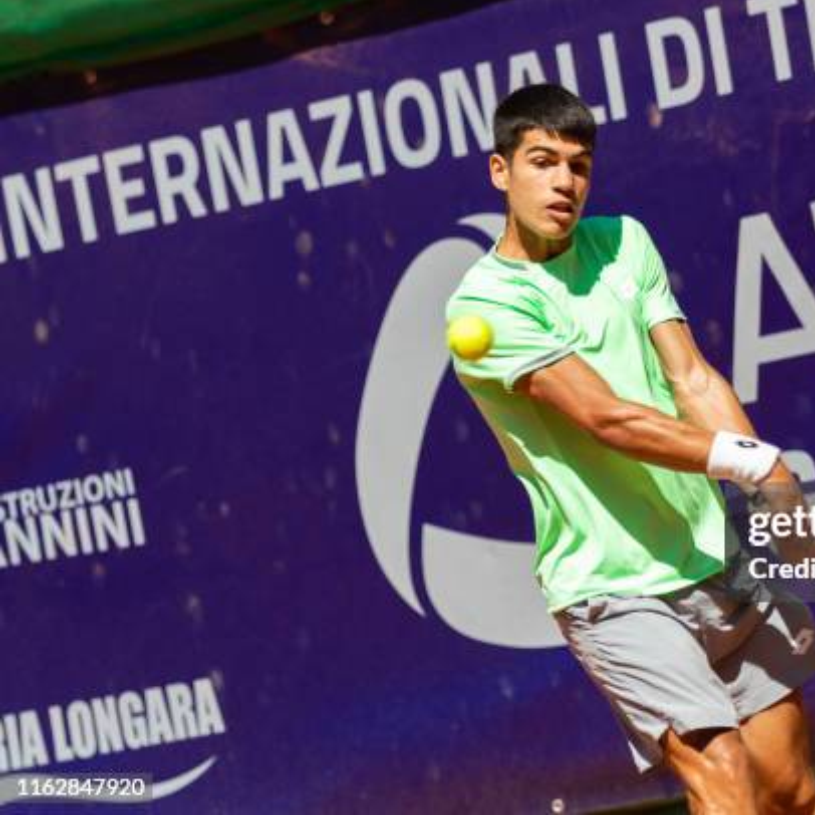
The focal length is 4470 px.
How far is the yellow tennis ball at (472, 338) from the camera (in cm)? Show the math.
Edge pixels: (446, 338), (493, 338)
Actual size ≈ 8.6 cm
Size in the image = 493 - 446 = 47 px
Distance = focal length · actual size / size in the image = 4470 · 8.6 / 47 = 817.9 cm
